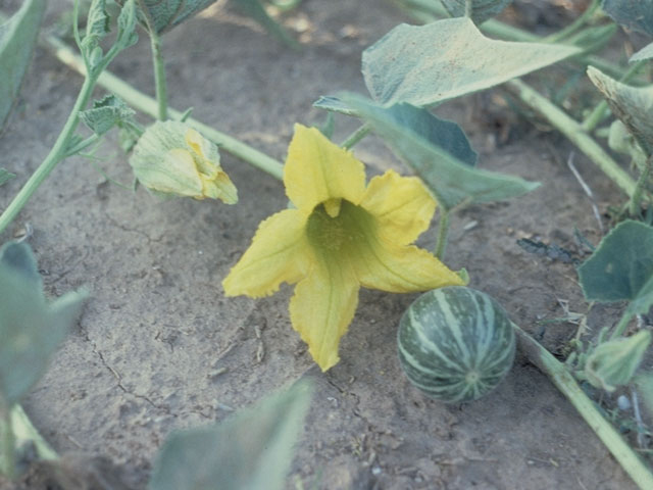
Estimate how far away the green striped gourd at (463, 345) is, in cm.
41.1
